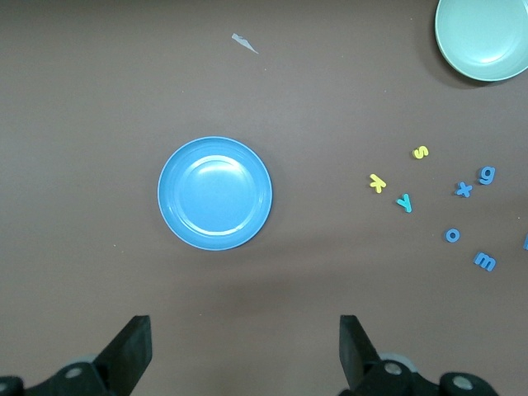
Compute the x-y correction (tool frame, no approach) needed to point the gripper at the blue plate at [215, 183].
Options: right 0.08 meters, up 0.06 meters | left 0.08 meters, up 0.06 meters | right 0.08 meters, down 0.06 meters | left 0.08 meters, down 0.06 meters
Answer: left 0.08 meters, up 0.06 meters
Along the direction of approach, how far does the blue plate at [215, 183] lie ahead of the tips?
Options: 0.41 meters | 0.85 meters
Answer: 0.41 meters
